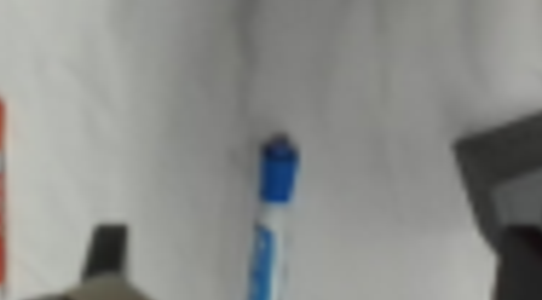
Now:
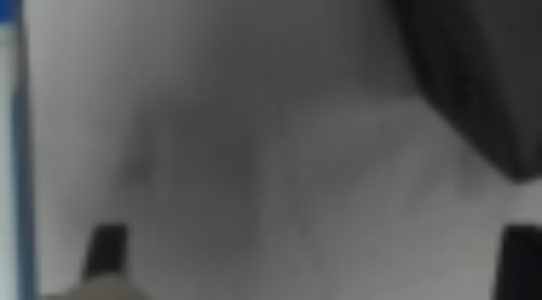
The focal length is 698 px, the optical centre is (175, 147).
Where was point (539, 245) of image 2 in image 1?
on the gripper
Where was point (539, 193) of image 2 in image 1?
hidden
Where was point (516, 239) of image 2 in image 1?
on the gripper
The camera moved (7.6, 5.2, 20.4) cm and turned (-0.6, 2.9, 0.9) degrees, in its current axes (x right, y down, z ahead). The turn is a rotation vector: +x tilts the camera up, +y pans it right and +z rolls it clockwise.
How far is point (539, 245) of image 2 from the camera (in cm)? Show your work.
Same point in image 1: it moves with the camera, so can't triangulate
Depth by eye ≈ 13.3 cm
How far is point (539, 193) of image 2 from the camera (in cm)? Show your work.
Same point in image 1: hidden, so can't triangulate
Depth by eye ≈ 19.2 cm
